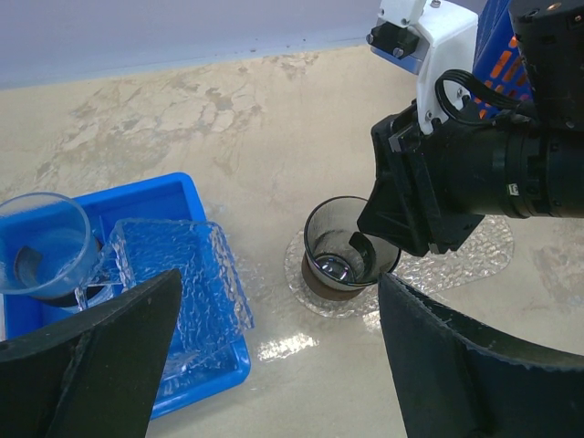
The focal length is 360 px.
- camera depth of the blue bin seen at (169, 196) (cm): 35.1
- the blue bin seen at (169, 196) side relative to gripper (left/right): left
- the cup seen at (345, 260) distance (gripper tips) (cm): 23.9
